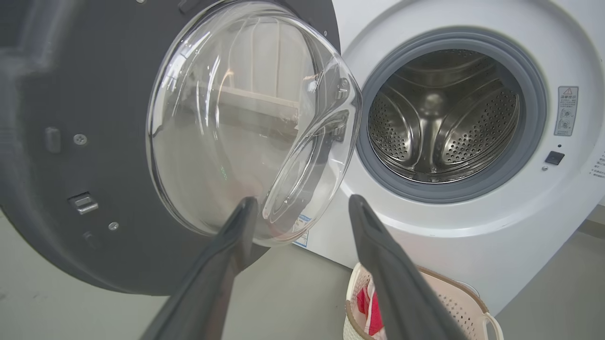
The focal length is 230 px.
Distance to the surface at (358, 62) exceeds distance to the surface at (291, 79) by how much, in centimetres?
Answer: about 20.8cm
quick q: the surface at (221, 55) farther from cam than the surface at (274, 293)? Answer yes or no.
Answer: no
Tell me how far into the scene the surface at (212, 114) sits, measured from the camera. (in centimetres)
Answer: about 21.6cm
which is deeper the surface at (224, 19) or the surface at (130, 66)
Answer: the surface at (224, 19)
